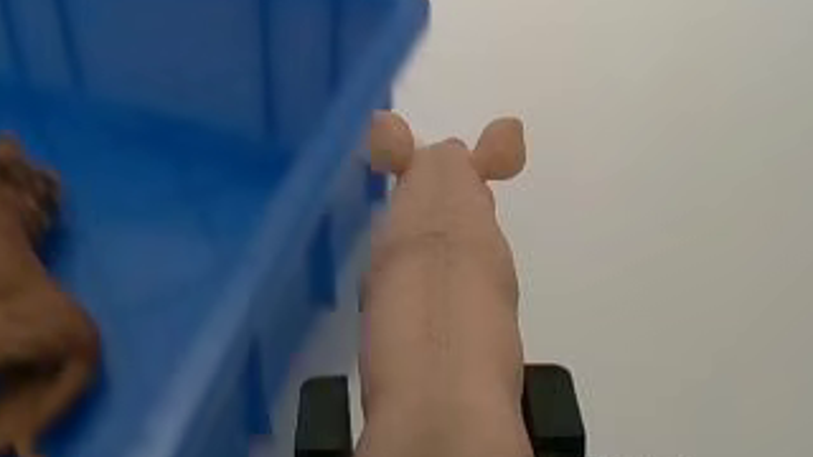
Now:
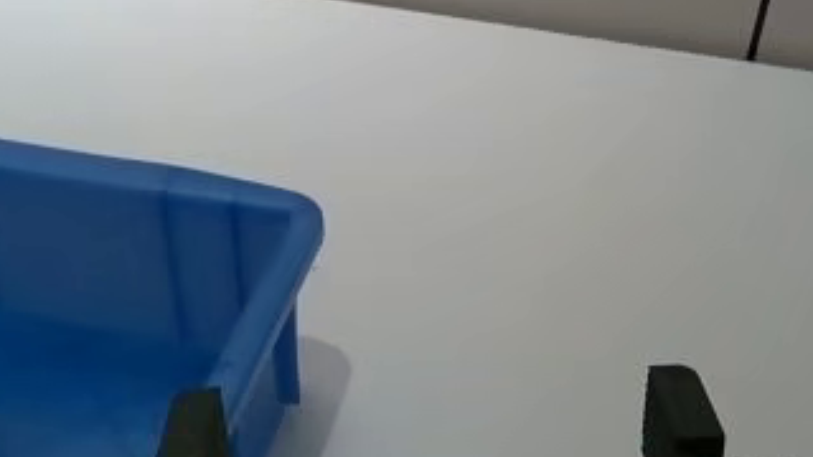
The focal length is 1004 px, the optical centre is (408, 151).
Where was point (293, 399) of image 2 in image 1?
[380, 202]
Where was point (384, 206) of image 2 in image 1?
[478, 32]
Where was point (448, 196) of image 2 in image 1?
[545, 28]
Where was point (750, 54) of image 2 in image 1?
out of view
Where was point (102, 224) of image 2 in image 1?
[197, 4]
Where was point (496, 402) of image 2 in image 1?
[589, 224]
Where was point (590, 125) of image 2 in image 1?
out of view
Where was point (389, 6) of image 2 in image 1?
out of view
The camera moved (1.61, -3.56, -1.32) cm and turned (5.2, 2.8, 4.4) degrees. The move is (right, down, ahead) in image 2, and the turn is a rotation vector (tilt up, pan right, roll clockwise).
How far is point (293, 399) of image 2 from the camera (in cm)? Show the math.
In image 1: (380, 202)
Lens distortion: small
With the camera's turn undone = (380, 202) rotated by (-5.2, -2.8, -4.4) degrees = (338, 298)
Shift in y = 298 - 399 = -101 px
Pixels from centre = 298 - 151 = 147 px
Depth = (focal length * move down - pixels from centre * move ahead) / shift = (1004 * (-3.56) - 147 * (-1.32)) / (-101) = (-3574.24 - (-194.04)) / (-101) = -3380.2 / (-101) = 33.5 cm
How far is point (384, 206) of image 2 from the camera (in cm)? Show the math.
In image 1: (478, 32)
Lens distortion: small
With the camera's turn undone = (478, 32) rotated by (-5.2, -2.8, -4.4) degrees = (423, 121)
Shift in y = 121 - 206 = -85 px
Pixels from centre = 121 - 151 = -30 px
Depth = (focal length * move down - pixels from centre * move ahead) / shift = (1004 * (-3.56) - (-30) * (-1.32)) / (-85) = (-3574.24 - 39.6) / (-85) = -3613.84 / (-85) = 42.5 cm
